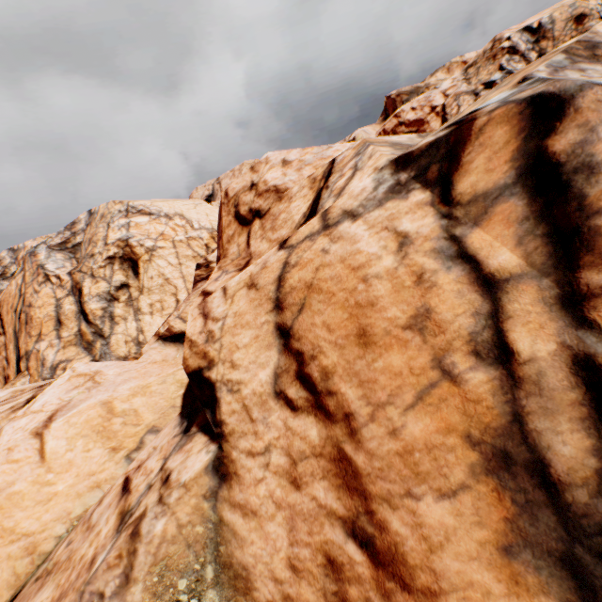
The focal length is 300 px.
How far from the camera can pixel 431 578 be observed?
2945mm

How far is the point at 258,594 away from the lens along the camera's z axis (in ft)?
13.1

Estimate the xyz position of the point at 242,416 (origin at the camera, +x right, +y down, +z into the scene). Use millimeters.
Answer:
(-895, 1754, 4582)

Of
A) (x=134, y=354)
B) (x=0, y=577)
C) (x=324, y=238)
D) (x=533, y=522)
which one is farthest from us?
(x=134, y=354)

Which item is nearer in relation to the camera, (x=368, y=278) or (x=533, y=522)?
(x=533, y=522)

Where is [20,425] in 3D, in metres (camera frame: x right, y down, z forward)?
(-6.86, 3.05, 7.36)

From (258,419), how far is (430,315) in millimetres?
2829

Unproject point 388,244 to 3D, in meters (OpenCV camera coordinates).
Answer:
(1.16, -0.75, 3.97)

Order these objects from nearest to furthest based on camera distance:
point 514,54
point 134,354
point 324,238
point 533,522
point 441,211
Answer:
point 533,522 → point 441,211 → point 324,238 → point 134,354 → point 514,54

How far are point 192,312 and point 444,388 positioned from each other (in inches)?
192

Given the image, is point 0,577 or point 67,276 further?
point 67,276

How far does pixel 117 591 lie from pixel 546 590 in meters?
4.73

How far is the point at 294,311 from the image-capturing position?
4.53m

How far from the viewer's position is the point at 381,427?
347 cm

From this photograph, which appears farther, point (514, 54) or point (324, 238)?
point (514, 54)

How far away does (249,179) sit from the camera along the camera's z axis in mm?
7949

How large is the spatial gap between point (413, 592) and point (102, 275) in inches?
831

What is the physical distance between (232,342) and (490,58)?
164 ft

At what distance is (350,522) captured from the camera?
3.55 metres

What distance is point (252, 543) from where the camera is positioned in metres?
4.14

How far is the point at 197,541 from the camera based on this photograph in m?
4.22

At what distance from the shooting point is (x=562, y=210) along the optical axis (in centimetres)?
288

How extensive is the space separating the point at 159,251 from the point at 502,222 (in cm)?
1981
